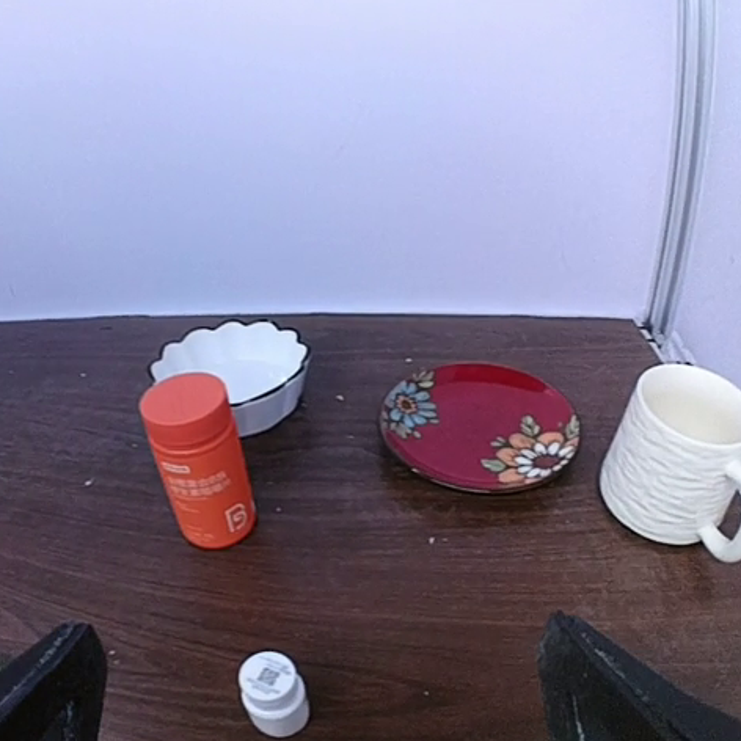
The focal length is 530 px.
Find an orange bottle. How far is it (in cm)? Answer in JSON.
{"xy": [187, 415], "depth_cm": 28.4}
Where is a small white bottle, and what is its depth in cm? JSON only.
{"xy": [275, 699], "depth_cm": 19.9}
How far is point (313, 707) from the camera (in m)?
0.238
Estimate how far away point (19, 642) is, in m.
0.270
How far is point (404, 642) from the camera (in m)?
0.266
